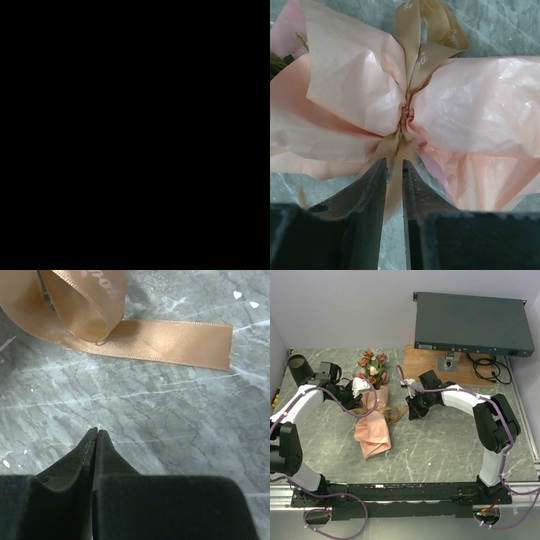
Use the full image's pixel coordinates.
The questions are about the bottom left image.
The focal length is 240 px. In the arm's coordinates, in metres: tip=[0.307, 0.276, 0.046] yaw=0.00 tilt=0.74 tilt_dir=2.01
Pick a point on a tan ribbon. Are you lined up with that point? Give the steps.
Tan ribbon: at (167, 340)
Going straight down, the gripper lands at: (116, 419)
Gap right in the picture ~ 0.034 m
Gap up in the picture ~ 0.056 m
Picture right, in the arm's axes = (cos(yaw), sin(yaw)) = (cos(0.00), sin(0.00)) = (1.000, 0.000)
Picture up, in the arm's axes = (-sin(yaw), cos(yaw)) = (0.000, 1.000)
Move = gap right * picture right + gap up * picture up = 0.034 * (1.000, 0.000) + 0.056 * (0.000, 1.000) = (0.034, 0.056) m
New position = tip + move = (0.307, 0.276) + (0.034, 0.056) = (0.341, 0.332) m
Distance to move = sqrt(0.034**2 + 0.056**2) = 0.066 m
Lined up (within 0.02 m)? 0.066 >= 0.02, so no
